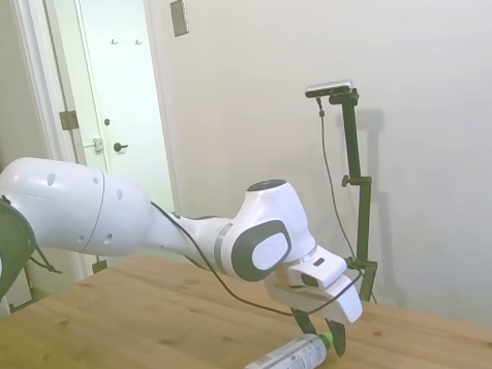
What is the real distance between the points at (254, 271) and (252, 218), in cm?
8.0
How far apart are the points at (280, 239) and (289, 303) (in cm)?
20.0
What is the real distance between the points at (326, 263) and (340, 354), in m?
0.189
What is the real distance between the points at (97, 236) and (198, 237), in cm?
23.9
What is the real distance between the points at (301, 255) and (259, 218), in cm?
10.4
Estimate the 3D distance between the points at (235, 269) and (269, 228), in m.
0.079
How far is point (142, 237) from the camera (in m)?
0.512
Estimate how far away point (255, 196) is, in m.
0.639
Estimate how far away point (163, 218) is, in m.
0.646
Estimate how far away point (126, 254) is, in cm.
52.1
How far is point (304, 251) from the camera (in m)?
0.663
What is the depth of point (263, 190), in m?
0.637
